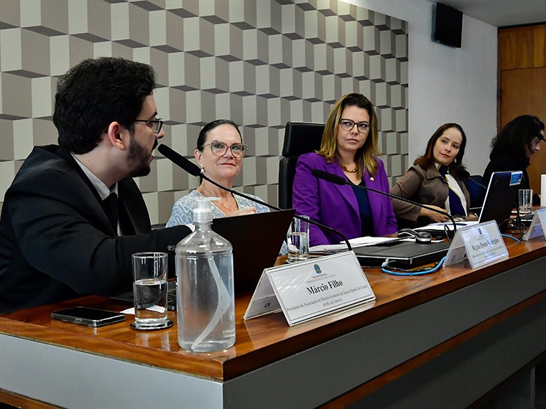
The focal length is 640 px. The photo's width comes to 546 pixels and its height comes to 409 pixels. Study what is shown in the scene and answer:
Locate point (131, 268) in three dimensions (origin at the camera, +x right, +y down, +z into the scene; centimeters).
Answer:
(-29, 13, 130)

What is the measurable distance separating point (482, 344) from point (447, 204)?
207 centimetres

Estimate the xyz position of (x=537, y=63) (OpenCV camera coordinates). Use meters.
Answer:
(2.81, -1.50, 6.76)

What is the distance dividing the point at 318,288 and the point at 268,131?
2766 millimetres

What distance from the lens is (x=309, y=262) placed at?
1186mm

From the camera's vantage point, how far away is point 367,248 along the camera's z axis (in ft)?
5.94

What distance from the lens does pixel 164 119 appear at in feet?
10.4

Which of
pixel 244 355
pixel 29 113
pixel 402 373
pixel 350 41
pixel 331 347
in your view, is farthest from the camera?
pixel 350 41

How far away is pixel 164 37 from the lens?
3169mm

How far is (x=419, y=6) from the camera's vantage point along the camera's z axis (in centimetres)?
553

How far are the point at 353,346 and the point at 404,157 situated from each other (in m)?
4.31

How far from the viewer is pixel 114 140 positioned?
5.19ft

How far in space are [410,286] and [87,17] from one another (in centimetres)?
202

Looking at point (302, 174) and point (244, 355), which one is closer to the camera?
point (244, 355)

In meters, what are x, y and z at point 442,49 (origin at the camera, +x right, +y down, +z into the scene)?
(1.58, -1.45, 5.91)

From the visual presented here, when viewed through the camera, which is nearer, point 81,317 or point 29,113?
point 81,317

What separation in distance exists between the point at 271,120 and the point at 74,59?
145 cm

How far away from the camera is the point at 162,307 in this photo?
112cm

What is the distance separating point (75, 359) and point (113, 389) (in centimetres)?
10

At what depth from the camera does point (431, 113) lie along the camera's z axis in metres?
5.76

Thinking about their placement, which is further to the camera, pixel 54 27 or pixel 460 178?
pixel 460 178

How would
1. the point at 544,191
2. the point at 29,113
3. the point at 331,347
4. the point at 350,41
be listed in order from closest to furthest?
the point at 331,347 < the point at 29,113 < the point at 544,191 < the point at 350,41

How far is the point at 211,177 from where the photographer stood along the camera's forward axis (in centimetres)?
265
